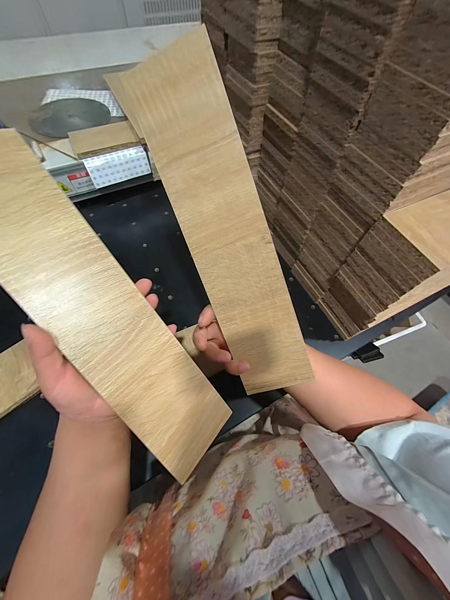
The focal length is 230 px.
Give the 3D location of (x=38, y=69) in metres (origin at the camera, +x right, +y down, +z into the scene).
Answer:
(-0.535, -0.662, 0.663)

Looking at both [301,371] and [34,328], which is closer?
[34,328]

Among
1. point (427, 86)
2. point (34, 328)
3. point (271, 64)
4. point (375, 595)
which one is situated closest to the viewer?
point (375, 595)

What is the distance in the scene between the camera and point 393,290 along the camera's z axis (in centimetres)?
31.1

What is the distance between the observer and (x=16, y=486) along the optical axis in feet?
1.09

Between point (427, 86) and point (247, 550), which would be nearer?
point (247, 550)

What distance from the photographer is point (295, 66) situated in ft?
1.05

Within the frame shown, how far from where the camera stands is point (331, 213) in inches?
14.13

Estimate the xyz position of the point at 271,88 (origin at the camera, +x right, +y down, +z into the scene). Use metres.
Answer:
(0.073, -0.334, 0.365)

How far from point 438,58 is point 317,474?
377mm

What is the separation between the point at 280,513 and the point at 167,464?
11.6 cm

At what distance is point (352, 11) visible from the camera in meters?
0.23

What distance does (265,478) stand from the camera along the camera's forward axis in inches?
7.98

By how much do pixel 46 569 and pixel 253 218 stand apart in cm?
37.6

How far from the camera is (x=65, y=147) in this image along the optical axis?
1.662 ft

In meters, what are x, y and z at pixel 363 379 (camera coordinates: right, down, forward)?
(0.180, 0.103, 0.298)

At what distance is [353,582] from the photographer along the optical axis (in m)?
0.15

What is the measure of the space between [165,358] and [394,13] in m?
0.39

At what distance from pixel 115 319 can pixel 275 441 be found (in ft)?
0.69

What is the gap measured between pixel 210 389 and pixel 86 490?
0.15 meters

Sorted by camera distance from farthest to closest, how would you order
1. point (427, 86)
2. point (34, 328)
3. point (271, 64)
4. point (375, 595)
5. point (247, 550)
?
point (271, 64)
point (427, 86)
point (34, 328)
point (247, 550)
point (375, 595)

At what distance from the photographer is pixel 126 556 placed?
0.17m
